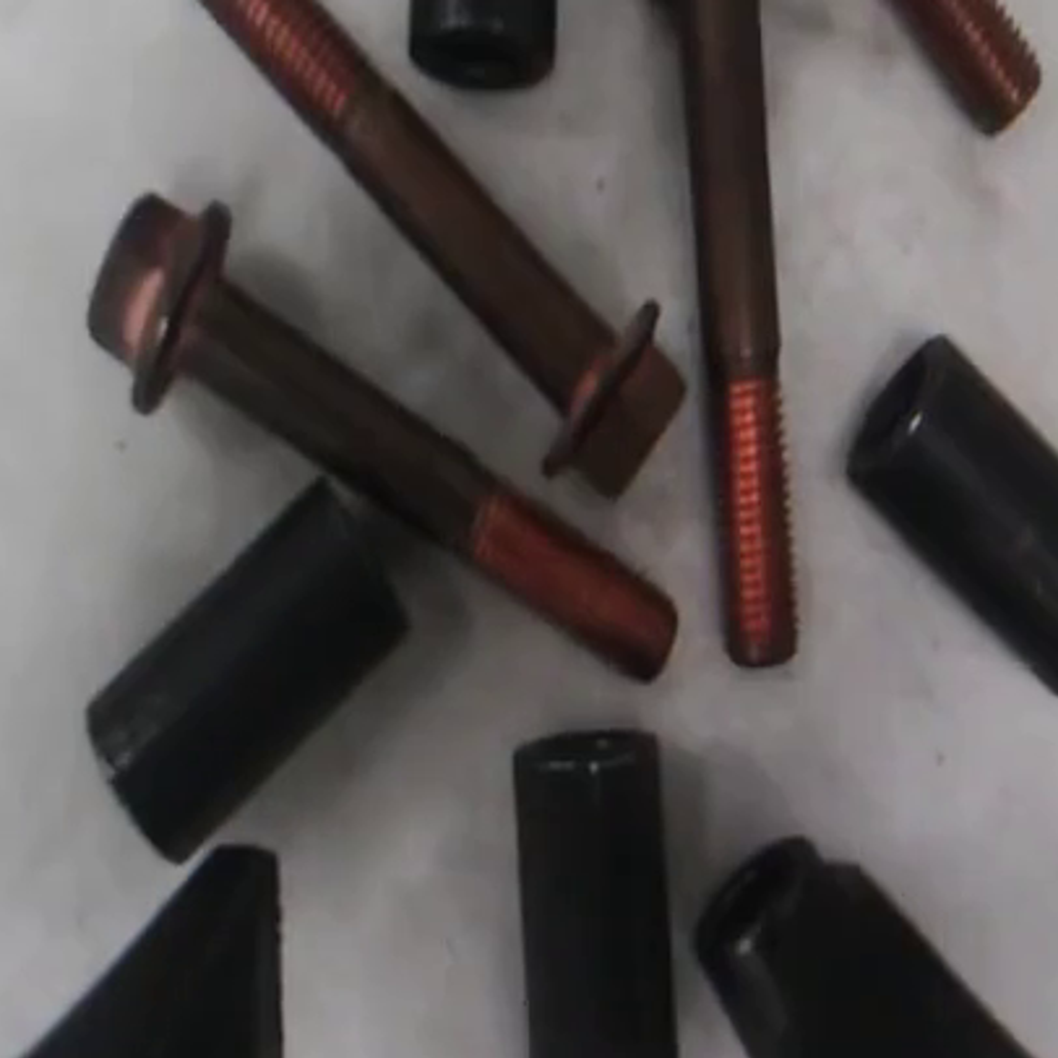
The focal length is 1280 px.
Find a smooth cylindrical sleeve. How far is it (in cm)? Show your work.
Position in the image: (600, 939)
Edge pixels: (521, 945), (670, 936)
Size in the image = sqrt((670 - 521)^2 + (945 - 936)^2) = 149 px
Physical size: about 1.6 cm
Distance from the camera = focal length * physical size / size in the image = 1280 * 1.6 / 149 = 13.7 cm
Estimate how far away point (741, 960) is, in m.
0.139
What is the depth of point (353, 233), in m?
0.142
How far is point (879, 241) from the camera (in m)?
0.151
